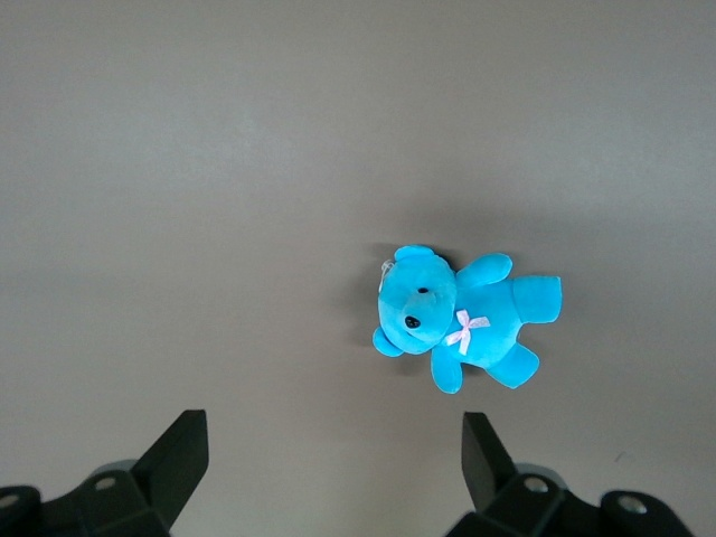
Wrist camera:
**Question:** Please report the distance between the lens and the spot at pixel column 257, row 237. In m, please. Just the number.
**Answer:** 0.520

**Question:** What distance separates the spot at pixel column 73, row 29 from the camera (m)? Just the number.
**Answer:** 0.480

**Question:** What distance separates the spot at pixel column 368, row 109 from the camera (m)? Just the number.
**Answer:** 0.479

